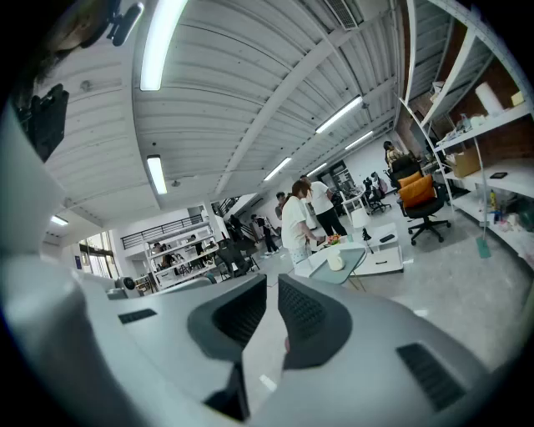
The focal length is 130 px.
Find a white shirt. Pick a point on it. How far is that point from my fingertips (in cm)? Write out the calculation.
Where the fingertips would meet: at (262, 270), depth ≈ 10.7 cm
White shirt: at (294, 213), depth ≈ 150.8 cm
Ahead = object depth - fingertip depth = 150.8 - 10.7 = 140.1 cm
Right of the fingertips ≈ 29.3 cm
Down from the fingertips ≈ -2.1 cm
Total distance = √(ahead² + right² + down²) = √(140.1² + 29.3² + (-2.1)²) = 143.1 cm
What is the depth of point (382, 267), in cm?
102.1
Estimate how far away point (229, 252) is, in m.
2.333
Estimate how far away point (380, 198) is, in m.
3.057
